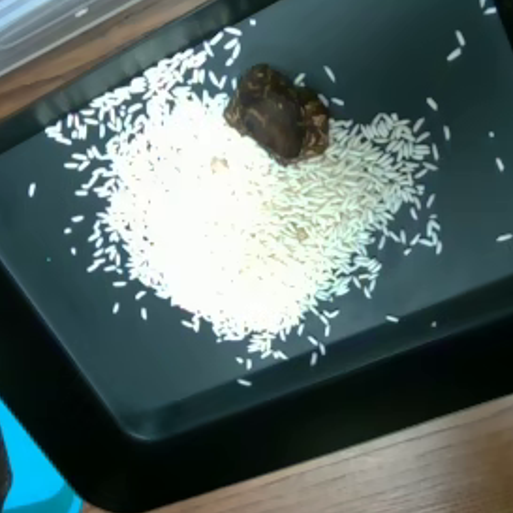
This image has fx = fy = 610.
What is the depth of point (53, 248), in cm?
28.9
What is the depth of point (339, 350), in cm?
29.4
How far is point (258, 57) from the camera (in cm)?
24.4
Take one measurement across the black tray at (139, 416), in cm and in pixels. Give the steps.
Real span ≈ 19.5 cm
Opposite edges: (181, 19), (331, 450)
Span in pixels = sqrt((331 - 181)^2 + (450 - 19)^2) = 456 px
